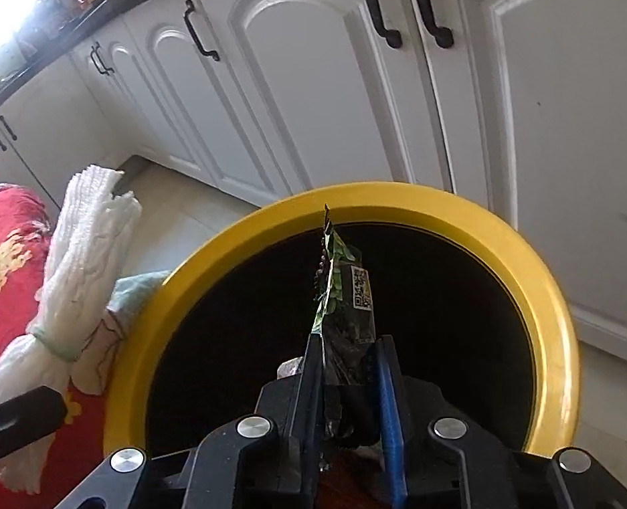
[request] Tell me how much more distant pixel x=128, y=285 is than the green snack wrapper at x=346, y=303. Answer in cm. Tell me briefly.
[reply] It's 14.9 centimeters farther away.
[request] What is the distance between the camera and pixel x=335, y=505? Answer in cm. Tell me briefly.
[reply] It's roughly 31.7 centimeters from the lens.
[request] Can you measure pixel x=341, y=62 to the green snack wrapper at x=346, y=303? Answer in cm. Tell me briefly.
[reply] Approximately 43.7 centimeters.
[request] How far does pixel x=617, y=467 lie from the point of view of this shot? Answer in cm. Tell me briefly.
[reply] Depth: 42.7 centimeters.
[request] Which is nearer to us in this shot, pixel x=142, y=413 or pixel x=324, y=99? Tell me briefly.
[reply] Pixel x=142, y=413, I think.
